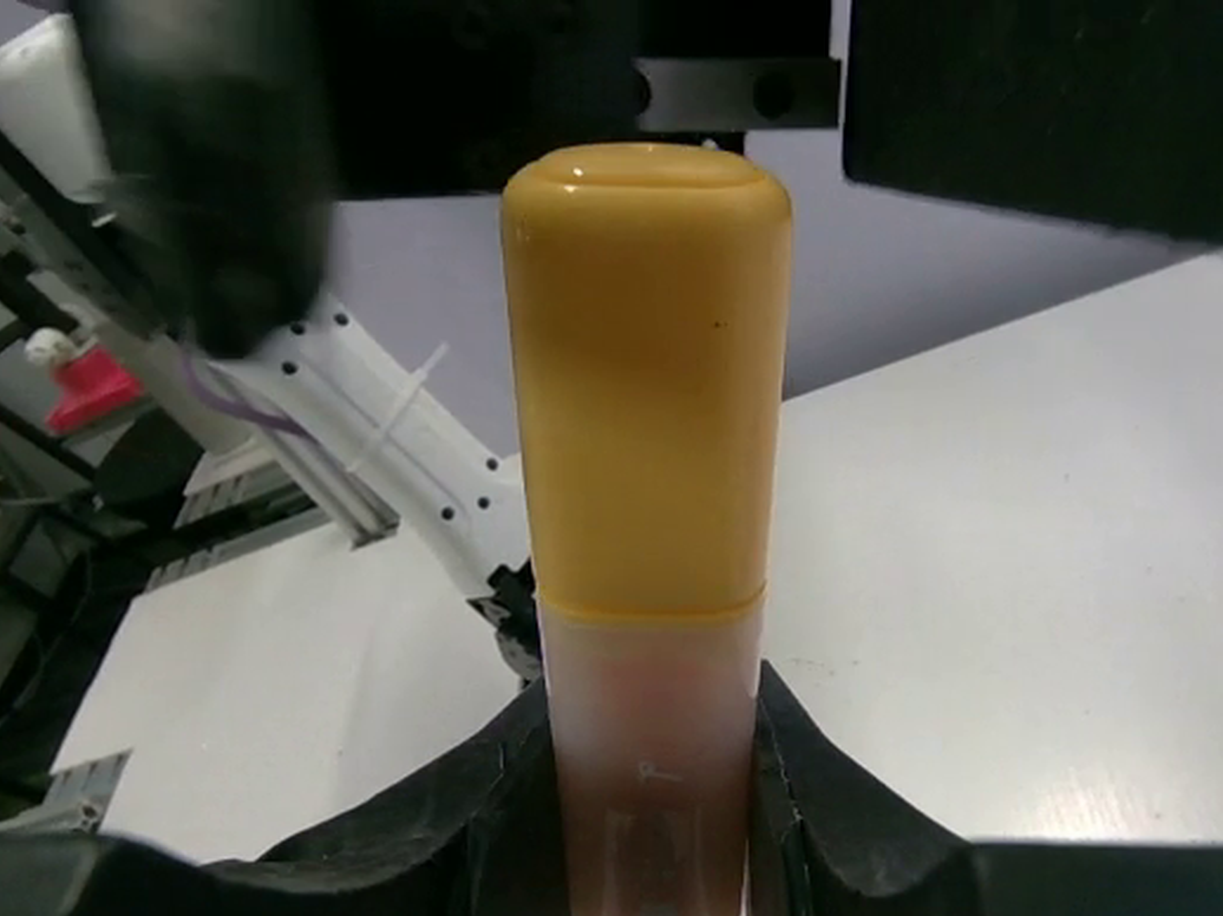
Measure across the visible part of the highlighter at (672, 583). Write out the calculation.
True size ~ 2.2 cm
Edge pixels: (537, 583), (763, 583)
Apparent size = 763 - 537 = 226 px
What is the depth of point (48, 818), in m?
0.732
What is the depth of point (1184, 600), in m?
0.502
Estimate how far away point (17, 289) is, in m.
1.215
